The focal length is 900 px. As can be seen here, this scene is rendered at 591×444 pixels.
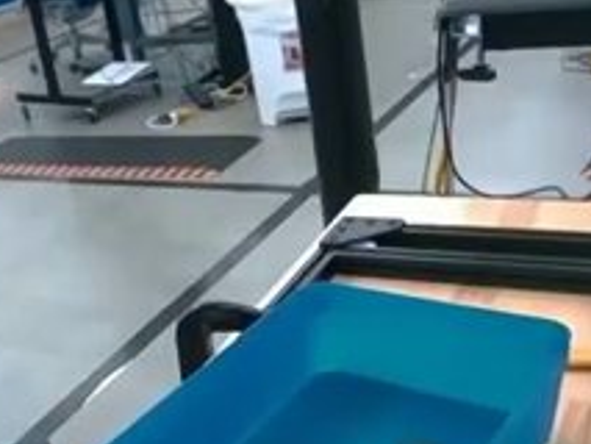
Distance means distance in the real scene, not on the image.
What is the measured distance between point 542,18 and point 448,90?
189 millimetres

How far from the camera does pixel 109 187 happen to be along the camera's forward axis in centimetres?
372.0

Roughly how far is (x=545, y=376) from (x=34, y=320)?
7.833 feet

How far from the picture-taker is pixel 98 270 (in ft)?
9.784

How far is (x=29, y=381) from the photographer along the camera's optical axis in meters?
2.367

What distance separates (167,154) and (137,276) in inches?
46.97

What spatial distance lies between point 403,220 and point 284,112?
323.0cm

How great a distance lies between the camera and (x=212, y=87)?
15.255 feet

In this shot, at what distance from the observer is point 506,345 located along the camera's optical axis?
57.9cm

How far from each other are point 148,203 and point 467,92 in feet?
4.958

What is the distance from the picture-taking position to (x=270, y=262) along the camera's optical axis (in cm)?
290.0

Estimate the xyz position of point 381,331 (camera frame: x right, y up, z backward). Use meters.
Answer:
(0.056, -0.076, -0.627)

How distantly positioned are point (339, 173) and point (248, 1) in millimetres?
1828

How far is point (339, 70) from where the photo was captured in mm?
2059

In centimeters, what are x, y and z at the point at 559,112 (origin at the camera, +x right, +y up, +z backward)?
(98.8, 40.7, -374.1)

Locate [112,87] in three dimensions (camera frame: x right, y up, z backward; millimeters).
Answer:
(-964, 697, -4692)

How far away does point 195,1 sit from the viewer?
5.452 m

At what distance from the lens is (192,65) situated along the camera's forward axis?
497.2 cm
